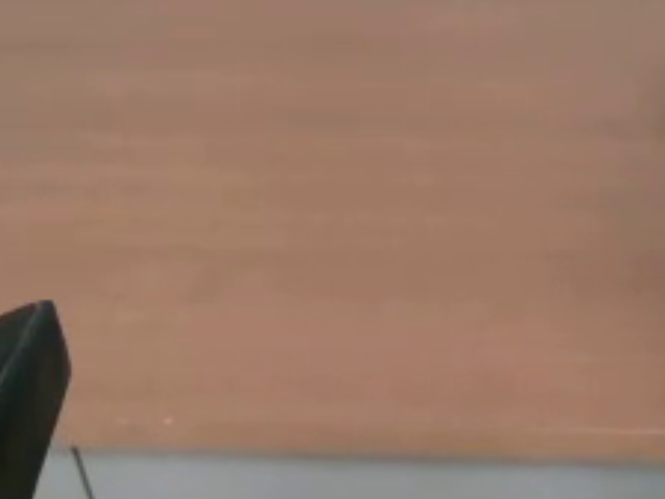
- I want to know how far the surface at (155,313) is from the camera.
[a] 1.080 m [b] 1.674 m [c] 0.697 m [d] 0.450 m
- [d]
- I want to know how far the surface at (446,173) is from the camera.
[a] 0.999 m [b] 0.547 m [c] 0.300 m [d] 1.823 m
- [b]
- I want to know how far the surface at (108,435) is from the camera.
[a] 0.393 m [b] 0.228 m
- [a]
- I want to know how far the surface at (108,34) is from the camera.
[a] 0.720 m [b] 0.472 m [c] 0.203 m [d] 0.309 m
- [a]
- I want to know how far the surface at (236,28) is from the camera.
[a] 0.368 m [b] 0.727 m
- [b]
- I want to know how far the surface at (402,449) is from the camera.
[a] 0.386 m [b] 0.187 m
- [a]
